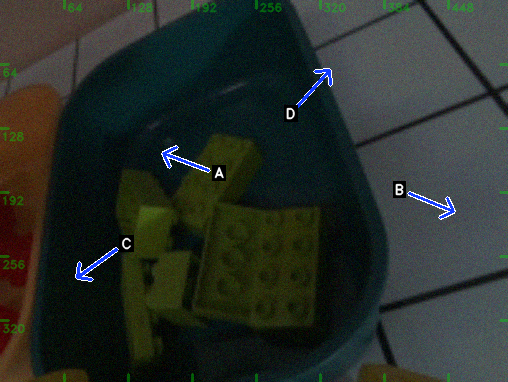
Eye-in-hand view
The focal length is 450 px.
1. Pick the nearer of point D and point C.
Point C is nearer.
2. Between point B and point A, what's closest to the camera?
Point B is closest.
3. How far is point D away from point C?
About 8.4 inches apart.
